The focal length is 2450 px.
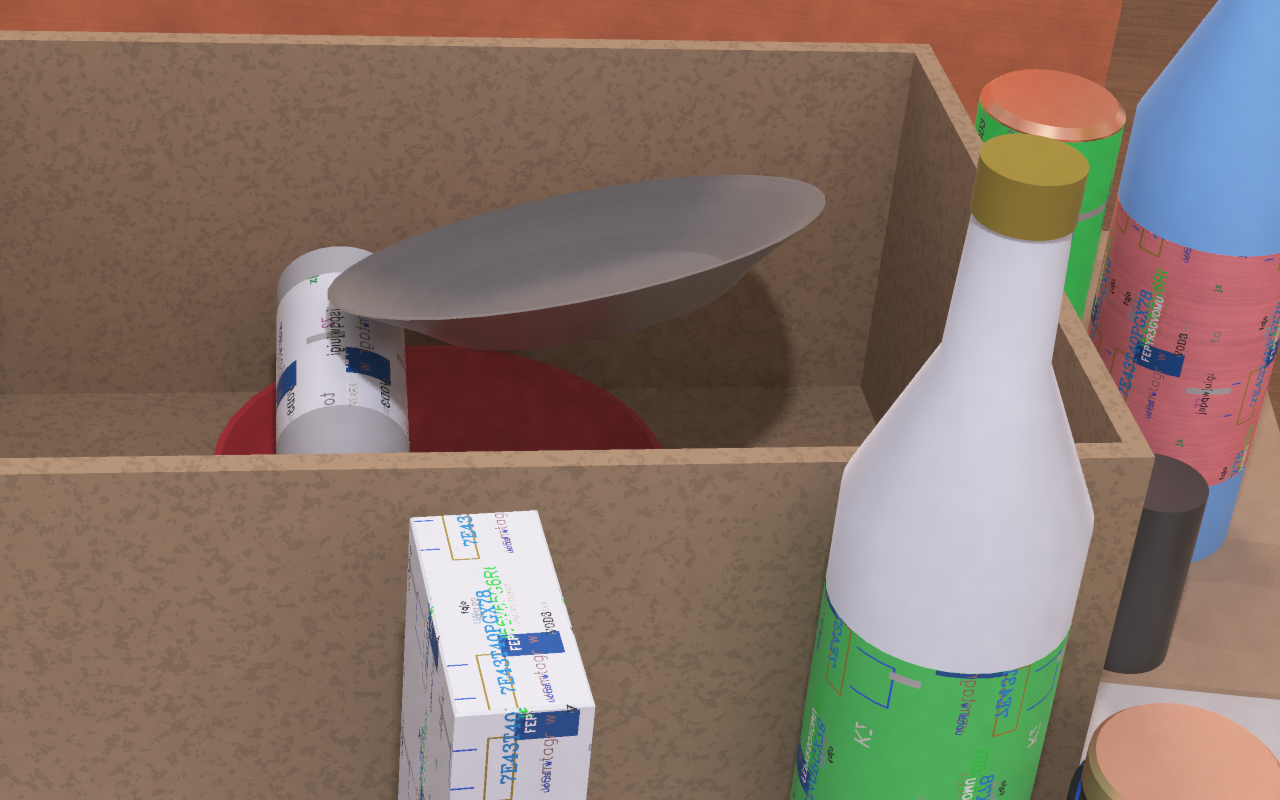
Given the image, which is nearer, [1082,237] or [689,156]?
[689,156]

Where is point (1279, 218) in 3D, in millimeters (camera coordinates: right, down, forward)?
(244, -69, 936)

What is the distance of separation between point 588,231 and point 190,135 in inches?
6.54

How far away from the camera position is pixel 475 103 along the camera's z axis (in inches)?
39.59

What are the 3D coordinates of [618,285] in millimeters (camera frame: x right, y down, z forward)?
(-8, -43, 928)

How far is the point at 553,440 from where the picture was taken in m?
1.028

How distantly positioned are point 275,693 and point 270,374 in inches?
11.81

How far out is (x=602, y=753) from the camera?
822mm

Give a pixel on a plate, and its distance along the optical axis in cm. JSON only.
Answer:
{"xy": [579, 261], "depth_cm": 97.9}

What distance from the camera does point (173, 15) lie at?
1.507m

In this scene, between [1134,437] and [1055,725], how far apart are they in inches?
4.49

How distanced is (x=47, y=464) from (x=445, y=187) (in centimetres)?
32.8

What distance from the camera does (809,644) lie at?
0.809 metres

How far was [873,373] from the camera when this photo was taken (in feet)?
3.582

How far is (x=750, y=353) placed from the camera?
109.5 centimetres

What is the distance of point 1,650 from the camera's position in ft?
2.498

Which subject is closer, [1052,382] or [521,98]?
[1052,382]

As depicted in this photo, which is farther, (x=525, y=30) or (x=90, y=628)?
(x=525, y=30)
